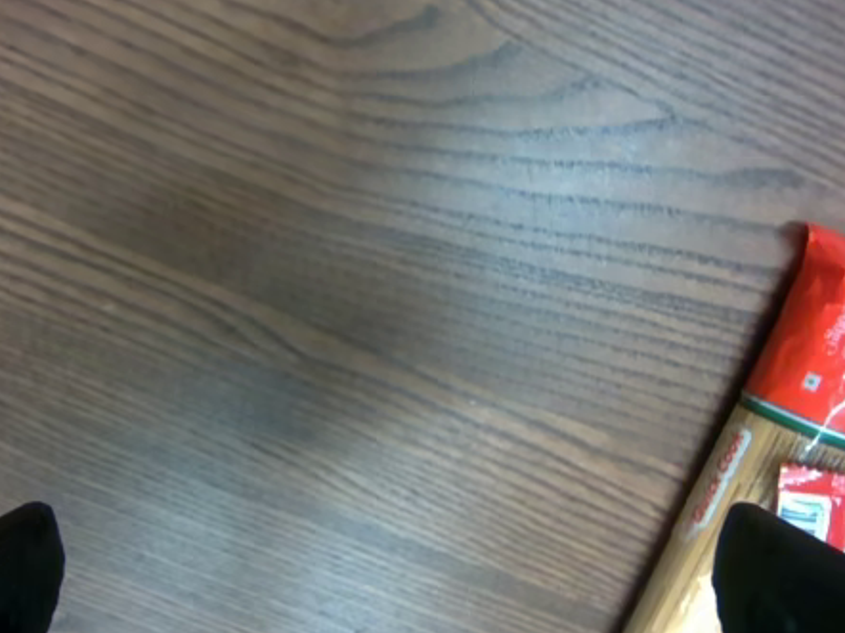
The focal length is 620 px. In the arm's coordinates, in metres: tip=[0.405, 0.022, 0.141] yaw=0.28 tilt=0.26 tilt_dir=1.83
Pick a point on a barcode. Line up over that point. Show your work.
Barcode: at (803, 509)
Spot straight below the gripper: (373, 332)
Gap right in the picture ≈ 0.150 m
Gap up in the picture ≈ -0.053 m
Picture right, in the arm's axes = (cos(yaw), sin(yaw)) = (cos(0.28), sin(0.28)) = (0.961, 0.276)
Picture up, in the arm's axes = (-sin(yaw), cos(yaw)) = (-0.276, 0.961)
Move = gap right * picture right + gap up * picture up = 0.150 * (0.961, 0.276) + (-0.053) * (-0.276, 0.961) = (0.159, -0.010) m
Target = tip + move = (0.405, 0.022) + (0.159, -0.010) = (0.564, 0.012) m
Length of the move = sqrt(0.159^2 + (-0.010)^2) = 0.159 m
Lined up to begin with (within 0.02 m)? 0.159 >= 0.02, so no
